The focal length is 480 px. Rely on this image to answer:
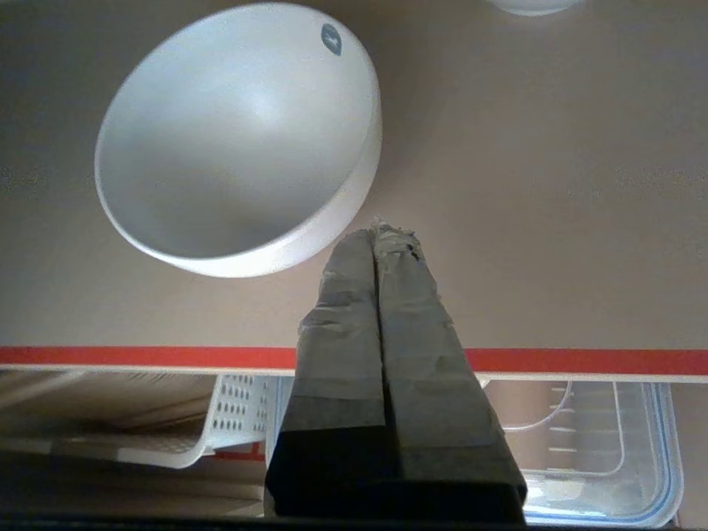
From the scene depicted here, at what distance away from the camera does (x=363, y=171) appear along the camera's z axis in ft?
0.573

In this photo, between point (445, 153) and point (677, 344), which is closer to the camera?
point (677, 344)

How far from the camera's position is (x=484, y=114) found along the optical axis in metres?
0.232

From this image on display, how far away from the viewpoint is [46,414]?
0.421 m

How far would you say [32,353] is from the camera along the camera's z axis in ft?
0.775

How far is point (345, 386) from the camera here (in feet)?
0.267

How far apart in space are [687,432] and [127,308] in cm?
40.3

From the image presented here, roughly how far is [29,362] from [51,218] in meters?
0.085

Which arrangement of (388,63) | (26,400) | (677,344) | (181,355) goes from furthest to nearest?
(26,400), (388,63), (181,355), (677,344)

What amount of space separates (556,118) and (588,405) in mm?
245

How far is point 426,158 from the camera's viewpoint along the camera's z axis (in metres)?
0.231

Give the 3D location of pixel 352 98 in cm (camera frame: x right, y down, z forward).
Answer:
(-0.1, -7.0, 19.8)

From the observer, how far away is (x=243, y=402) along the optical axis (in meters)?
0.508

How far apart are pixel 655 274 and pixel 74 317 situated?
0.270 metres

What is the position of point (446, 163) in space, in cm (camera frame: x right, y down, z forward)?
(4.3, -4.8, 22.7)

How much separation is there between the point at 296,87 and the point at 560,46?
0.434ft

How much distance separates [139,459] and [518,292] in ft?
1.305

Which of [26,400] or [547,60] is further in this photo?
[26,400]

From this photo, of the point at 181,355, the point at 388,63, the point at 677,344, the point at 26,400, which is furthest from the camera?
the point at 26,400

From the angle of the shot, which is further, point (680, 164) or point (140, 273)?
point (140, 273)

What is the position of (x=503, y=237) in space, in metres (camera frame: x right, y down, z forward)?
(0.065, -0.012, 0.209)

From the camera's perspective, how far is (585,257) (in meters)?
0.199

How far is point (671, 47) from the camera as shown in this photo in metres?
0.221
